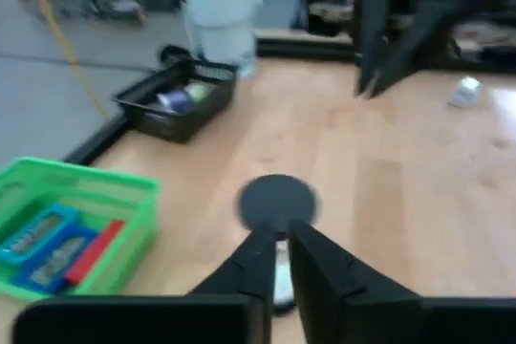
Operator: The black slotted plastic basket at (x=174, y=127) would fall on which page of a book spread, left or right, if the image is printed mirrored?
Robot: Right.
Operator: If you pull the black slotted plastic basket at (x=174, y=127) toward the centre of the photo, on which side of it are you, right or left?
Robot: Right.
Operator: After flipping this image so left swaps with right, is the green tray at (x=110, y=195) on the right or left?
Robot: Right.
